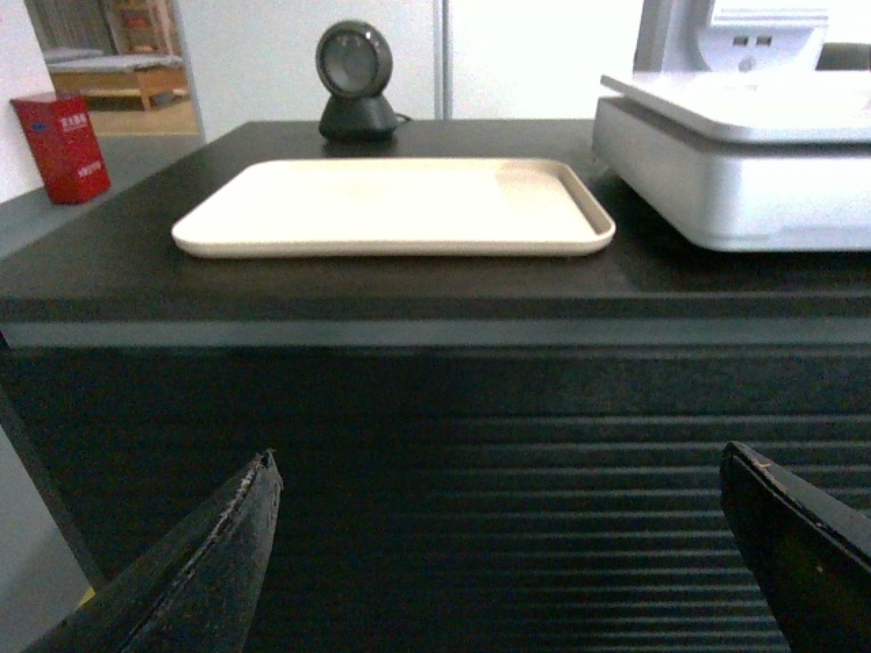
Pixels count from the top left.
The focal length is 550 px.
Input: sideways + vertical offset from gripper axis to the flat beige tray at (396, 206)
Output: Left 0.049 meters and down 0.068 meters.
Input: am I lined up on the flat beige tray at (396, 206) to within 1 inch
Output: Nope
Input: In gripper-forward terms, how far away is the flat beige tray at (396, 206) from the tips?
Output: Approx. 0.371 meters.
